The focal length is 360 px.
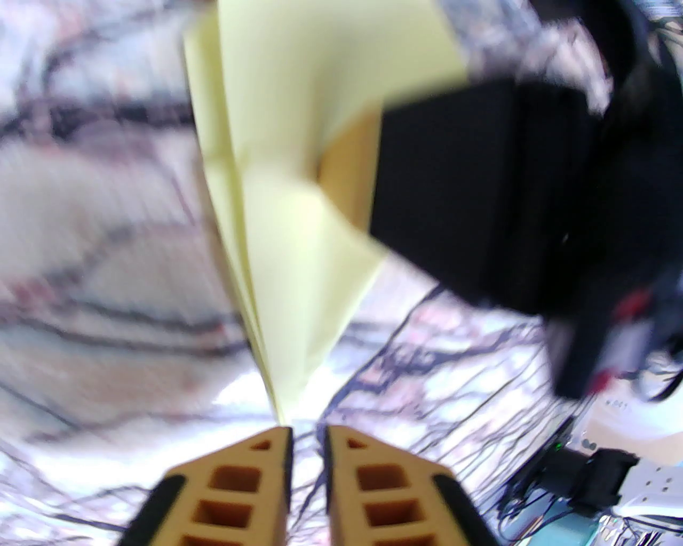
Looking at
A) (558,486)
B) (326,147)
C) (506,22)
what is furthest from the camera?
(558,486)

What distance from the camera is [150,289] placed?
0.097 meters

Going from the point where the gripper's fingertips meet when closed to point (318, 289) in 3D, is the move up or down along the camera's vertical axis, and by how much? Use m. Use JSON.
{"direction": "up", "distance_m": 0.036}

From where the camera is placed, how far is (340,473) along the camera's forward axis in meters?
0.064

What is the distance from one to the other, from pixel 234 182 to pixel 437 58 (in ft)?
0.404

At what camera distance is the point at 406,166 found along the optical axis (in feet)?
0.259

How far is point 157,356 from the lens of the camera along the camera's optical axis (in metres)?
0.100

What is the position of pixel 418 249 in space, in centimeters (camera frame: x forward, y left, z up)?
(7.9, -2.5, 0.3)

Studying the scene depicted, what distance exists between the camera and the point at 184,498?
5.3cm

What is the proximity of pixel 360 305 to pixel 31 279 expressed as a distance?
0.380 feet

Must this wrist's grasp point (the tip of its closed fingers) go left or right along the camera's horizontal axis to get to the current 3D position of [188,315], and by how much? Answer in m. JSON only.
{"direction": "left", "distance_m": 0.032}

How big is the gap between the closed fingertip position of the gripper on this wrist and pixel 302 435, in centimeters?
4.4

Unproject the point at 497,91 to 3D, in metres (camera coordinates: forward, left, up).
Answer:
(0.063, -0.041, 0.037)

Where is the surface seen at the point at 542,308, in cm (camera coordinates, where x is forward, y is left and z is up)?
(7.0, -5.5, -1.1)

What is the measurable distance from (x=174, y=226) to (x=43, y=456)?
0.310 feet

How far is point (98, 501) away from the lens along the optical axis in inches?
3.50

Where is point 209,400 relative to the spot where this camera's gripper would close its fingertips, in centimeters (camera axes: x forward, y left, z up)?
(1.8, 2.8, 0.0)

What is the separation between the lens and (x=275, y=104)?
0.110 meters

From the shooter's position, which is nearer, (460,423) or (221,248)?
(221,248)

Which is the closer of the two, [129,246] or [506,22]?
[129,246]

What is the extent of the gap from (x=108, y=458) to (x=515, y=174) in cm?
14.4

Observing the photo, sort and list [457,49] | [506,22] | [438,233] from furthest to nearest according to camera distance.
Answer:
[506,22], [457,49], [438,233]

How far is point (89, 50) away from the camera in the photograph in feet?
0.252

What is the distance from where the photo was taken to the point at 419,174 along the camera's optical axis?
7.7 centimetres

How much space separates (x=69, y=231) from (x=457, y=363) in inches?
7.23

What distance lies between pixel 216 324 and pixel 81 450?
6.8cm

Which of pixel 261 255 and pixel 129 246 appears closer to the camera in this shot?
pixel 129 246
